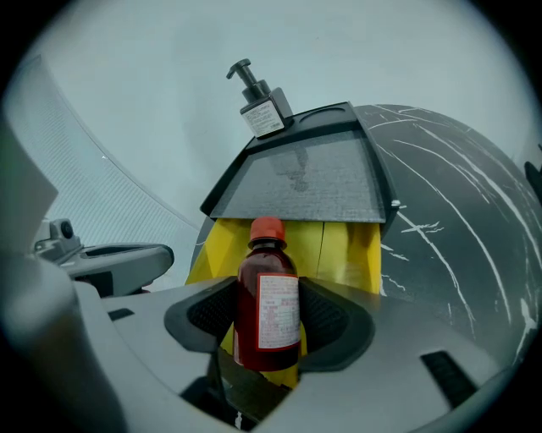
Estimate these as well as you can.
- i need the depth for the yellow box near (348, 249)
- 118 millimeters.
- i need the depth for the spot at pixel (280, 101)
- 173 millimeters.
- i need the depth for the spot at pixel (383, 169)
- 72 millimeters.
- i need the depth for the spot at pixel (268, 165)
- 179 millimeters.
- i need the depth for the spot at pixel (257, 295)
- 72 millimeters.
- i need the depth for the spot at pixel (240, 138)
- 573 millimeters.
